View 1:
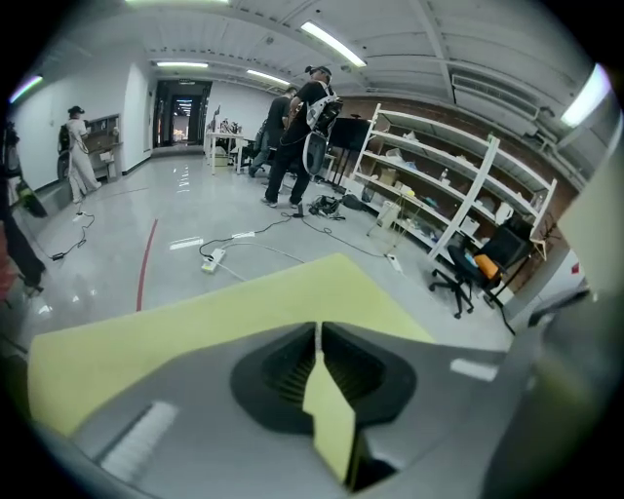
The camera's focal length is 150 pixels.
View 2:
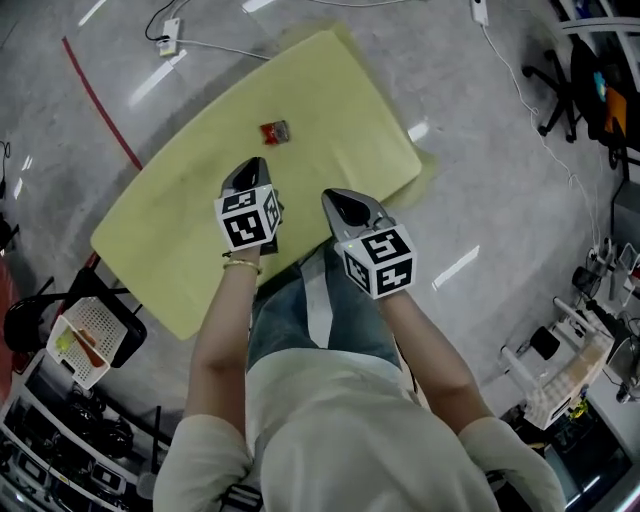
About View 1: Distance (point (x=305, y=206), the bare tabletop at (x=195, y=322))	1.90 m
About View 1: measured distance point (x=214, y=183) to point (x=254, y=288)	2.35 m
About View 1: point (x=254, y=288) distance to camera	0.31 m
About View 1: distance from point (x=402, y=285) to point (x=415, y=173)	1.78 m
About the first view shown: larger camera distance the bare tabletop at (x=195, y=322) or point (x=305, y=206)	Point (x=305, y=206)
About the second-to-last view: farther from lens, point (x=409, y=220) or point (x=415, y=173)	Point (x=409, y=220)
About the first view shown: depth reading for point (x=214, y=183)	1.85 m
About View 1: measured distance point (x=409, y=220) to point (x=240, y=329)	2.64 m
